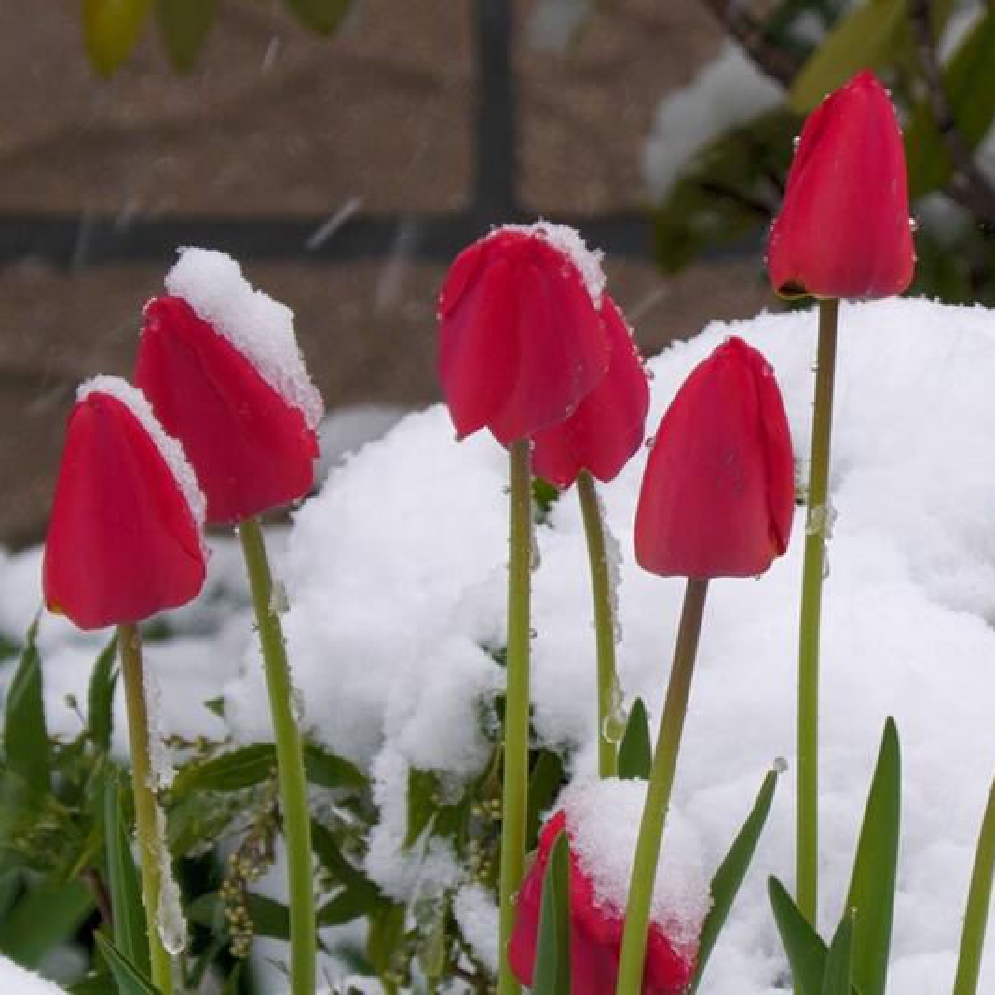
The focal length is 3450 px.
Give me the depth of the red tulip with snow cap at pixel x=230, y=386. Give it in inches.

The camera is 31.6 in from the red tulip with snow cap at pixel x=230, y=386.

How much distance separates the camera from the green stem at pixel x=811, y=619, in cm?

Roughly 87.7 cm from the viewpoint.

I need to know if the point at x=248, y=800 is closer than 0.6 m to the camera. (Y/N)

N

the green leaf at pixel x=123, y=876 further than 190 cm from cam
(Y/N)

N

